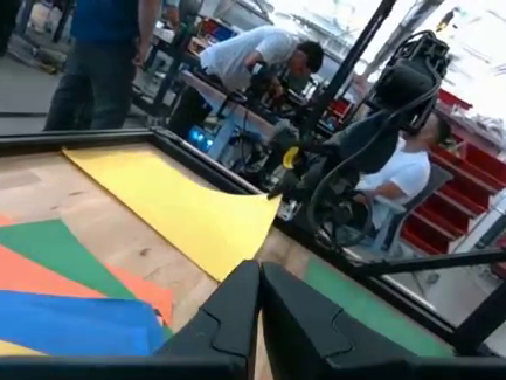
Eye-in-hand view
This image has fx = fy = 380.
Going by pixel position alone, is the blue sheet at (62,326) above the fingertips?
no
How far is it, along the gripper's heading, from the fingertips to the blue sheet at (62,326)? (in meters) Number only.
0.133
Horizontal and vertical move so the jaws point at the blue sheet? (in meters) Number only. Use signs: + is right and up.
(-0.125, -0.116)
